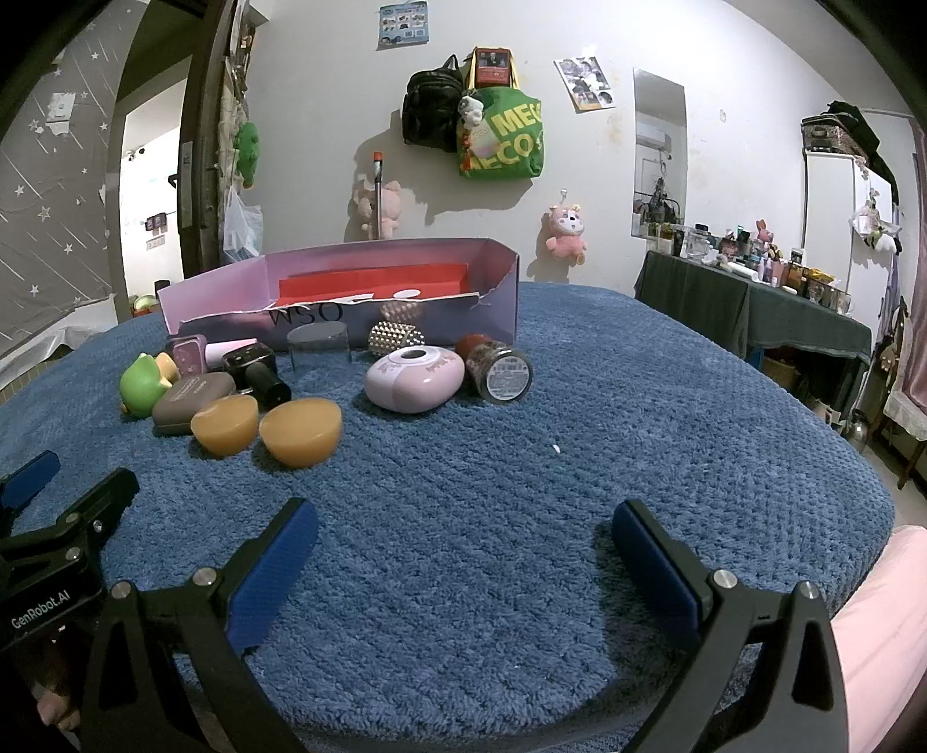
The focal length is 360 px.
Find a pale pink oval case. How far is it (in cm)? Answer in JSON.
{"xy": [416, 377], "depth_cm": 16.6}
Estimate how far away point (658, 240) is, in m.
1.318
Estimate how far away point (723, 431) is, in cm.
15.8
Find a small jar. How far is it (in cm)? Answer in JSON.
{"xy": [500, 372], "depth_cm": 17.9}
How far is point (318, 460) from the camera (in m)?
0.138
